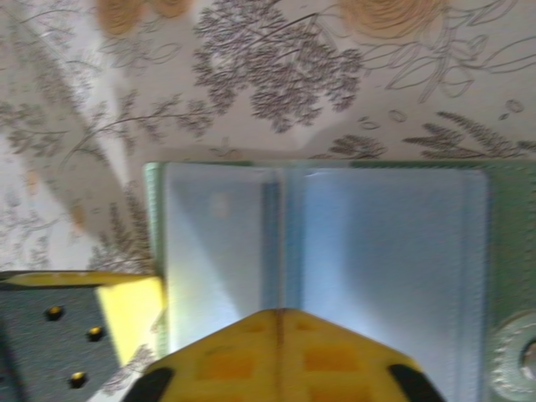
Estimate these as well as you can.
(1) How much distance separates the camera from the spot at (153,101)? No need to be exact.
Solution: 7 in
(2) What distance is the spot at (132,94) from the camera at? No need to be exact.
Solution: 7 in
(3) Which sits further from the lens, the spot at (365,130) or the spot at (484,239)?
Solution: the spot at (365,130)
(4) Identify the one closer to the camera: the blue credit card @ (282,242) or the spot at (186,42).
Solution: the blue credit card @ (282,242)
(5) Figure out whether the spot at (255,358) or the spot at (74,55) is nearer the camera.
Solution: the spot at (255,358)
